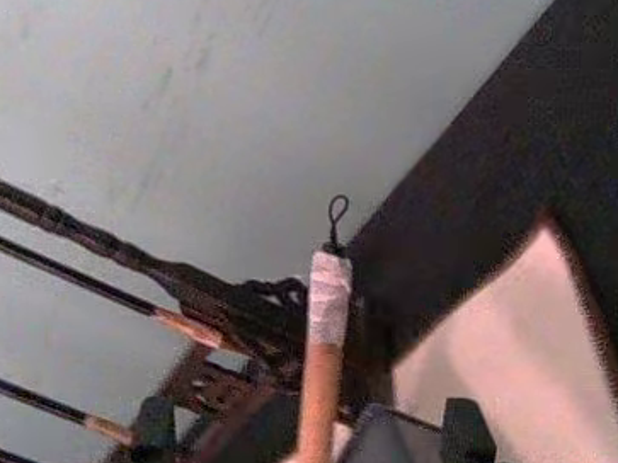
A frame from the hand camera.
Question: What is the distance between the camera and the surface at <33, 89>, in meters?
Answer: 0.458 meters.

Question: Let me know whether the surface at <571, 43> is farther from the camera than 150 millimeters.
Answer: Yes.

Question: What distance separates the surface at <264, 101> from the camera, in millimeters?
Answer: 459 millimeters.

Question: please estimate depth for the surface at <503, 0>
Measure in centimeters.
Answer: 40.6 centimeters.

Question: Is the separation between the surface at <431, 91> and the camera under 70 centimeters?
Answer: Yes.

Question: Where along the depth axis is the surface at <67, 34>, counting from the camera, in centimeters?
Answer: 43.0 centimeters.

